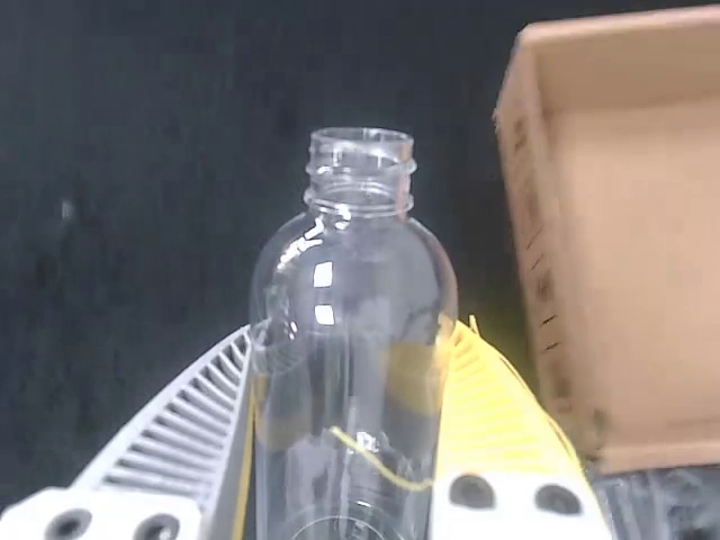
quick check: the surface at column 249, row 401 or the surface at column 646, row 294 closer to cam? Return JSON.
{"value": "surface at column 249, row 401"}
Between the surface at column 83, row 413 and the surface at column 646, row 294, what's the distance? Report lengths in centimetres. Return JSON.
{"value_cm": 24.6}
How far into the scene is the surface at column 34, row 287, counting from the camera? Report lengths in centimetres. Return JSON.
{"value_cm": 24.4}
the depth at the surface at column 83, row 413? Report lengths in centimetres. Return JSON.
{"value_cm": 22.4}
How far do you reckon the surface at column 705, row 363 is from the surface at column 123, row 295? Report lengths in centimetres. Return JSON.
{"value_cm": 25.0}
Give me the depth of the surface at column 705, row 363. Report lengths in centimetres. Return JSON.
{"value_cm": 20.4}
